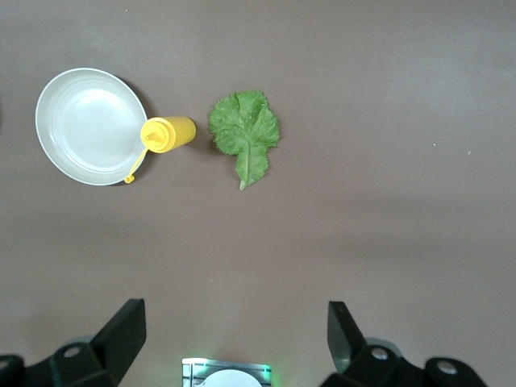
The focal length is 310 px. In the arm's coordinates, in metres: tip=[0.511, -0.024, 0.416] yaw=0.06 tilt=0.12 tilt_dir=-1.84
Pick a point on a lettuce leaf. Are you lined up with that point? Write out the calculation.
Lettuce leaf: pixel (245, 133)
Where the gripper would land: (260, 176)
Error right in the picture ~ -0.025 m
Error up in the picture ~ 0.076 m
Picture right, in the arm's axes = (cos(yaw), sin(yaw)) = (cos(0.06), sin(0.06)) = (0.998, 0.060)
Picture up, in the arm's axes = (-sin(yaw), cos(yaw)) = (-0.060, 0.998)
Move = error right * picture right + error up * picture up = -0.025 * (0.998, 0.060) + 0.076 * (-0.060, 0.998) = (-0.030, 0.074) m
New position = tip + move = (0.511, -0.024) + (-0.030, 0.074) = (0.481, 0.050) m
Distance to move = sqrt((-0.030)**2 + 0.074**2) = 0.080 m
Lined up (within 0.02 m)? 0.080 >= 0.02, so no
